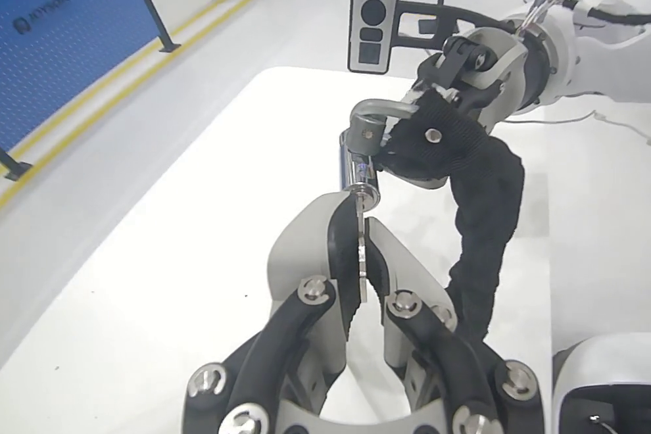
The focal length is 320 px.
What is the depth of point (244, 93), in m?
0.63
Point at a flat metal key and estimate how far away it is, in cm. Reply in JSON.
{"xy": [361, 245], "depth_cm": 11.6}
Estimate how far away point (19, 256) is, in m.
1.54
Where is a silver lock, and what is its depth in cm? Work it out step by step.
Position in the image: (363, 146)
Opposite edges: (348, 149), (392, 100)
Size in the image = √((392 - 348)² + (149 - 100)²) = 66 px
Real size ≈ 3.0 cm
Distance = focal length · real size / size in the image = 320 · 3.0 / 66 = 14.5 cm
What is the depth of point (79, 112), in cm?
220.1
